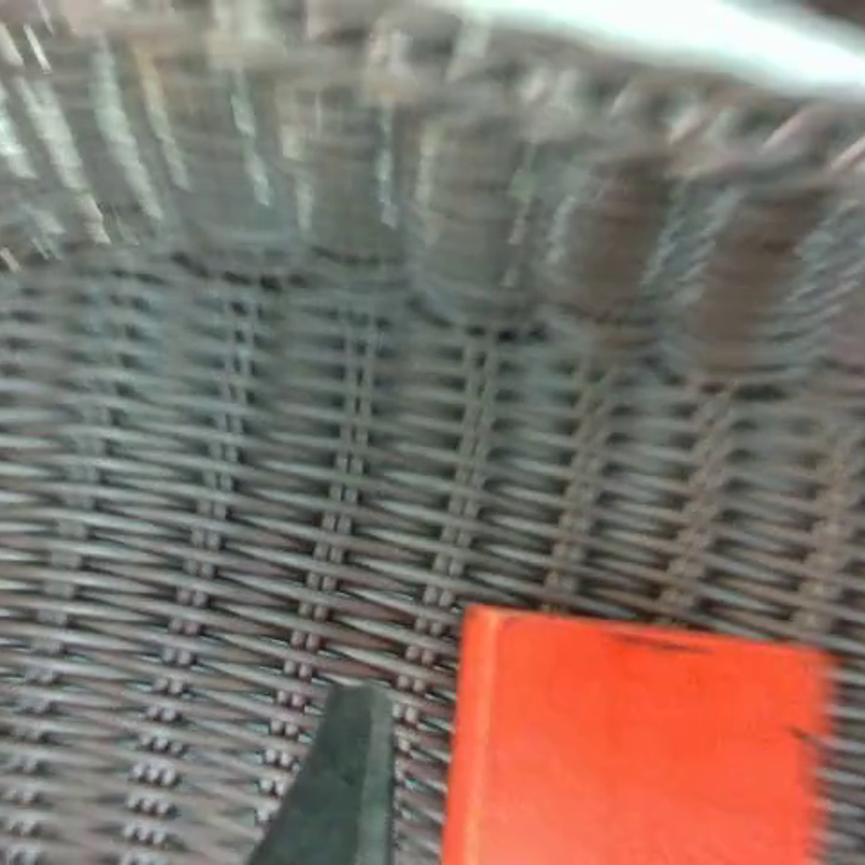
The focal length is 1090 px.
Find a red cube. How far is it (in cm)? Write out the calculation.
Location: (637, 739)
Edge pixels: (456, 735), (818, 770)
Size in the image = √((818 - 456)² + (770 - 735)²) = 364 px
Actual size ≈ 4.9 cm
Distance from the camera = focal length · actual size / size in the image = 1090 · 4.9 / 364 = 14.7 cm
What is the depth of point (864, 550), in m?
0.197
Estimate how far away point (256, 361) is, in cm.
20.3
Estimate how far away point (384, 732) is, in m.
0.102
